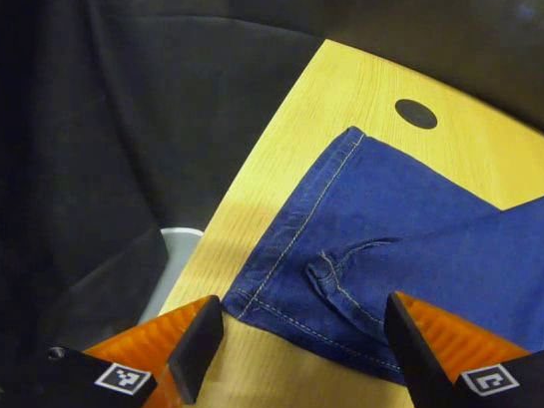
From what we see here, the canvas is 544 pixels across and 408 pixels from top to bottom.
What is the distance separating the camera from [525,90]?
1.027ft

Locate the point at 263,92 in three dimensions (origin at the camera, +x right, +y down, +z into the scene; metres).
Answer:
(-0.017, -0.196, 0.468)

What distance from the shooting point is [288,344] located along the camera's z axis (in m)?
0.162

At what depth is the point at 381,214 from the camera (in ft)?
0.719

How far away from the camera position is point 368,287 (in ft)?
0.585

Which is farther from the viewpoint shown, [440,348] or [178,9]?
[178,9]

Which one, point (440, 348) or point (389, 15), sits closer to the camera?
point (440, 348)

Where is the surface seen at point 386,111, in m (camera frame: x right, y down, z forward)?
(0.122, -0.112, 0.312)

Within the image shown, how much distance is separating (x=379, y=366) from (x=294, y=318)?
0.059m

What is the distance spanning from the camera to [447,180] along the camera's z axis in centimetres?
25.2

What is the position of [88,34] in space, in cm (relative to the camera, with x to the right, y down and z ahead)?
(-28.8, -27.4, 35.7)

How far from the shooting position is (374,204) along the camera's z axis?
225 mm

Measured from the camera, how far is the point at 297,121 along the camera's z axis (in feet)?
0.915

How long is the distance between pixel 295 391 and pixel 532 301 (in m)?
0.169

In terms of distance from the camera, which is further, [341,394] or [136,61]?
[136,61]

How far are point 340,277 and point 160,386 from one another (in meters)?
0.131

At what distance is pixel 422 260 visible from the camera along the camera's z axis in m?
0.186

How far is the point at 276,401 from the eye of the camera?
14.1 centimetres

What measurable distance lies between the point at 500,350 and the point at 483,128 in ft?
1.188

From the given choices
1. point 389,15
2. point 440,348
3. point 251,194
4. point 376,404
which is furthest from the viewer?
point 389,15

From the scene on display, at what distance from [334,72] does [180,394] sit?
0.375 meters

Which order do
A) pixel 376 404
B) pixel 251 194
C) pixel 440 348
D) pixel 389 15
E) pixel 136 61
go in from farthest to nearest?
pixel 136 61 → pixel 389 15 → pixel 251 194 → pixel 376 404 → pixel 440 348

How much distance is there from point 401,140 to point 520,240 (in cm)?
16.2
